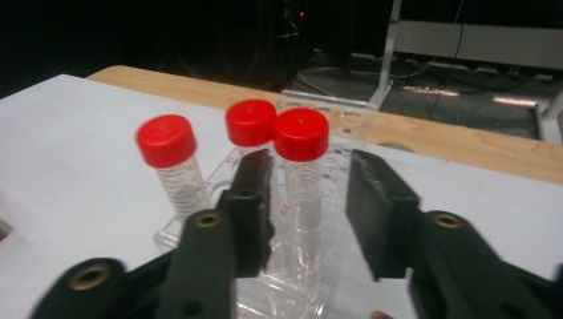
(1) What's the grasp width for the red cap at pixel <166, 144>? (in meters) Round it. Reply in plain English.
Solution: Width-wise, the red cap at pixel <166, 144> comes in at 0.02 m.
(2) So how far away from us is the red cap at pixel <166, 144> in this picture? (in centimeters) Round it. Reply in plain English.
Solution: The distance from the camera to the red cap at pixel <166, 144> is 10 cm.
